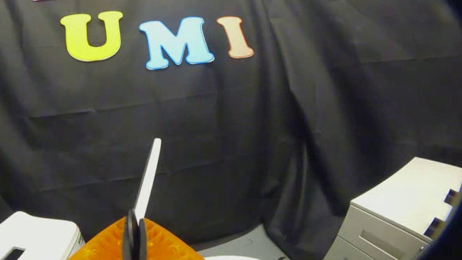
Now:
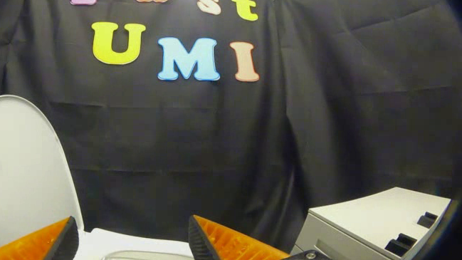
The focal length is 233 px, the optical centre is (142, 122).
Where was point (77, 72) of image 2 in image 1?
[54, 77]
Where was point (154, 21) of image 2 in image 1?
[131, 6]
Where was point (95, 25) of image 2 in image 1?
[64, 20]
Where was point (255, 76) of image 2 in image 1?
[250, 51]
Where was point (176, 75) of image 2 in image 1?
[166, 62]
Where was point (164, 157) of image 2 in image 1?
[171, 155]
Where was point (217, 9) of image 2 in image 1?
out of view
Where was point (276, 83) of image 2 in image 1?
[272, 56]
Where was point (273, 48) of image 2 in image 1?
[262, 19]
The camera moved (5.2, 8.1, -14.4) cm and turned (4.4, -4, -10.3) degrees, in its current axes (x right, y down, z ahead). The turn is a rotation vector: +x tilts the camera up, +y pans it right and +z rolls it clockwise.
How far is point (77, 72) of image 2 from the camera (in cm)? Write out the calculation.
Match in image 1: (54, 77)
Lens distortion: too large to triangulate
Depth ~ 121.3 cm
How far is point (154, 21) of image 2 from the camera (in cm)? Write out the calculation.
Match in image 1: (131, 6)
Lens distortion: too large to triangulate
Depth ~ 127.8 cm
